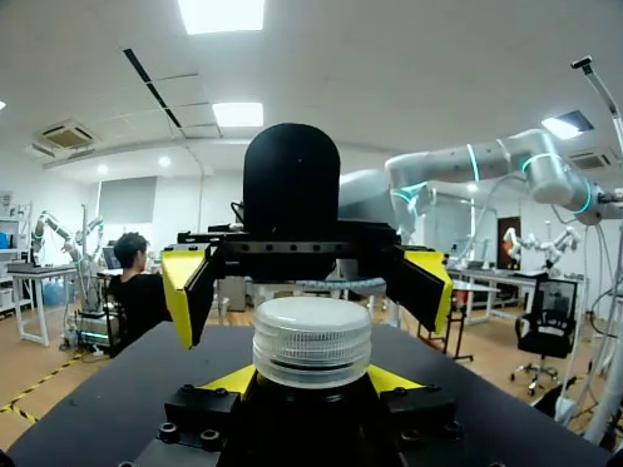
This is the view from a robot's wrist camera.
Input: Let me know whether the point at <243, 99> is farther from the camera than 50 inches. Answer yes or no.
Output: Yes.
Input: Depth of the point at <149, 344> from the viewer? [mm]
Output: 468 millimeters, roughly.
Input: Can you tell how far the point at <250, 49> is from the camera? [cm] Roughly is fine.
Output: Around 175 centimeters.
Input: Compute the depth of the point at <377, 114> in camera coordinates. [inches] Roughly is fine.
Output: Around 112 inches.
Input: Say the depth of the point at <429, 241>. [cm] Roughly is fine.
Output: About 508 centimeters.
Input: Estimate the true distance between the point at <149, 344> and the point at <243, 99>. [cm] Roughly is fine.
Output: Close to 274 centimeters.
